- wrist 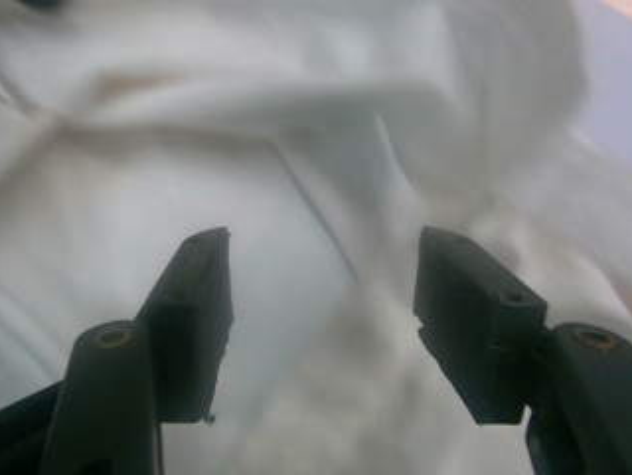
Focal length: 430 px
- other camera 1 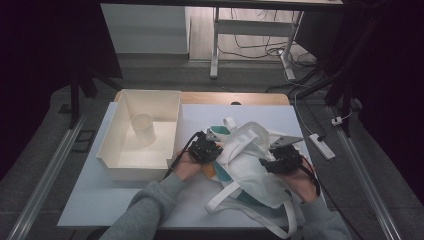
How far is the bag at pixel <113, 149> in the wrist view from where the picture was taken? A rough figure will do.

approximately 18 centimeters

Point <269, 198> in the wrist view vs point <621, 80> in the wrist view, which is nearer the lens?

point <269, 198> in the wrist view

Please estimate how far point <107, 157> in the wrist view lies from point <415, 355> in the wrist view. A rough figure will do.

approximately 15 centimeters

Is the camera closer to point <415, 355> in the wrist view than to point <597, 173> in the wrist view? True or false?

true

